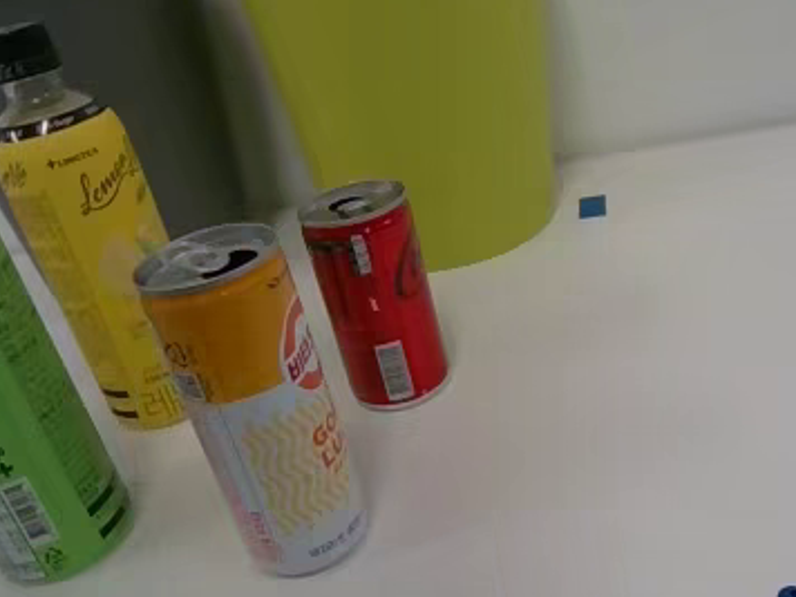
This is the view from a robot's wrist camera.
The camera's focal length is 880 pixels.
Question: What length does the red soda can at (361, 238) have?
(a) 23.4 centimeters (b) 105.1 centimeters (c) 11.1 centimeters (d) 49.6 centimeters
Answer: c

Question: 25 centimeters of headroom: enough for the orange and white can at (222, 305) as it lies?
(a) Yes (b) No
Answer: a

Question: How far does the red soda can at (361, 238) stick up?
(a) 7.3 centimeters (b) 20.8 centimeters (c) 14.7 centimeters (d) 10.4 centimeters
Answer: d

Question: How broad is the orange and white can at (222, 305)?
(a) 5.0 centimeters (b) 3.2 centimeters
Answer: a

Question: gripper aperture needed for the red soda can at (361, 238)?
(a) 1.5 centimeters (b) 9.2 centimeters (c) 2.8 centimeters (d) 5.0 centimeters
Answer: d

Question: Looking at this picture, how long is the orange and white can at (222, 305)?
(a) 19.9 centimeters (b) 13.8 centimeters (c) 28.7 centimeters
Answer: b

